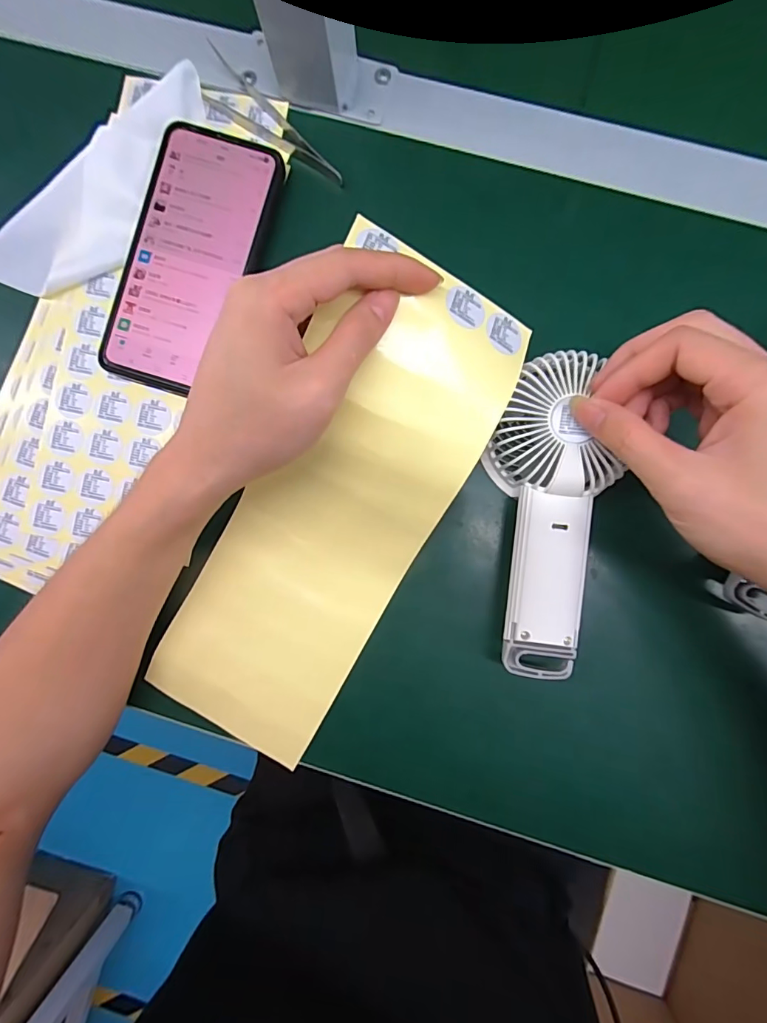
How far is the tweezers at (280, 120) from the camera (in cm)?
29.0
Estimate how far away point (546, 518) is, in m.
0.240
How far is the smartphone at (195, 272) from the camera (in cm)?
28.3
